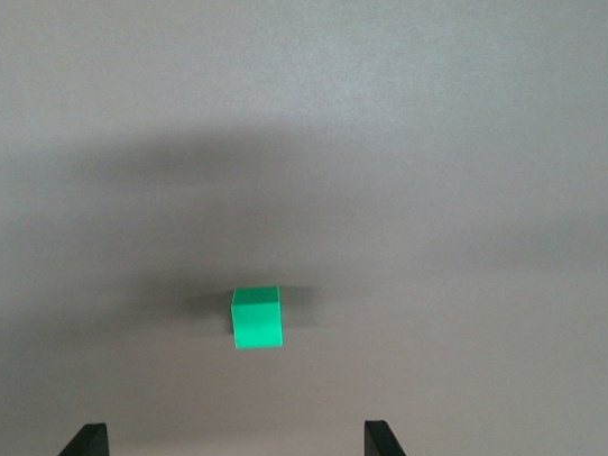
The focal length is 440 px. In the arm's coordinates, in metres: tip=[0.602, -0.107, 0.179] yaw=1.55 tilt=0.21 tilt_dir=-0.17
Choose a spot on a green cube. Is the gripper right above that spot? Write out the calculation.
Green cube: pixel (255, 306)
Spot straight below the gripper: (257, 271)
Gap right in the picture ≈ -0.001 m
Gap up in the picture ≈ -0.016 m
Picture right, in the arm's axes = (cos(yaw), sin(yaw)) = (cos(1.55), sin(1.55)) = (0.021, 1.000)
Picture up, in the arm's axes = (-sin(yaw), cos(yaw)) = (-1.000, 0.021)
Move = gap right * picture right + gap up * picture up = -0.001 * (0.021, 1.000) + (-0.016) * (-1.000, 0.021) = (0.016, -0.001) m
New position = tip + move = (0.602, -0.107) + (0.016, -0.001) = (0.618, -0.108) m
Length of the move = sqrt(0.016^2 + (-0.001)^2) = 0.016 m
Lined up (within 0.02 m)? 0.016 < 0.02, so yes
